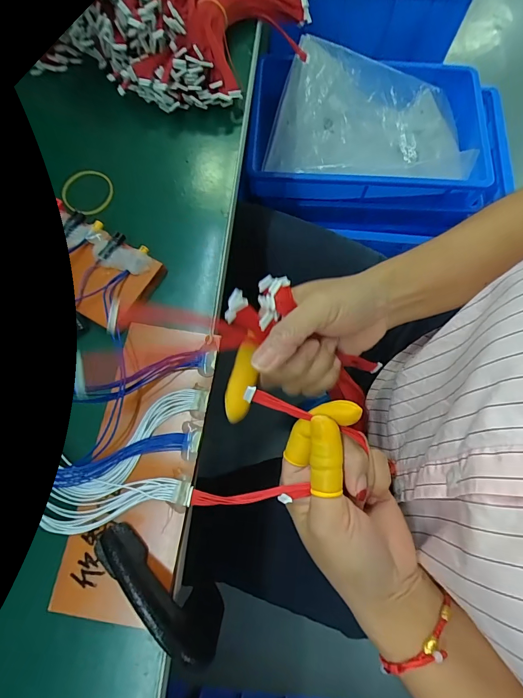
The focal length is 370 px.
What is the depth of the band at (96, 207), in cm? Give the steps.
Endpoints: (60, 192), (114, 192)
Physical span ≈ 5.0 cm
Span in the image = 114 − 60 = 54 px
Depth = focal length × physical span / span in the image = 370 × 5.0 / 54 = 34.3 cm
